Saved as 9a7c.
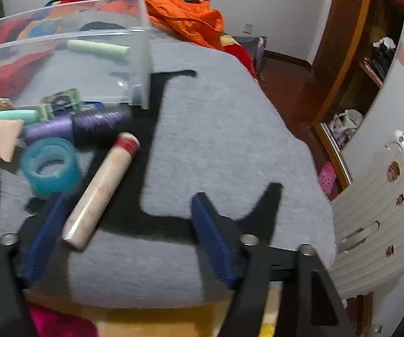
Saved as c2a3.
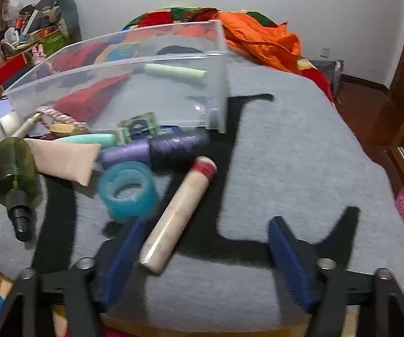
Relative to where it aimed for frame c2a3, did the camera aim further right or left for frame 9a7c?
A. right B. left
A
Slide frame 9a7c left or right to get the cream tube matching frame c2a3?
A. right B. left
A
